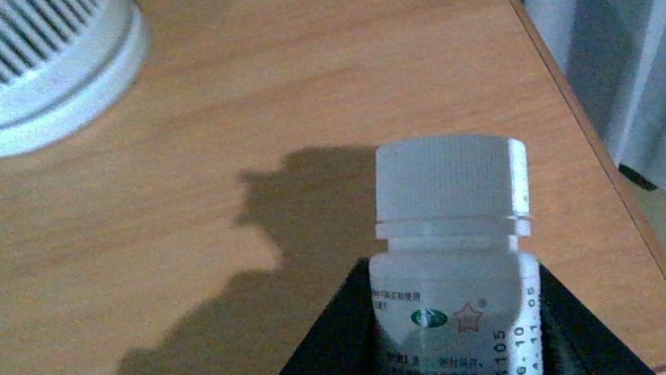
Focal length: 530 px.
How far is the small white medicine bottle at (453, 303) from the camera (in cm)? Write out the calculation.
Real span ≈ 2.6 cm
Edge pixels: (374, 303), (538, 303)
Span in pixels = 538 − 374 = 164 px
Depth = focal length × real span / span in pixels = 530 × 2.6 / 164 = 8.4 cm
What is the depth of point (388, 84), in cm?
26.3
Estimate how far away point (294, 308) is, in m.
0.201
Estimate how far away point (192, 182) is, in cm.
24.2
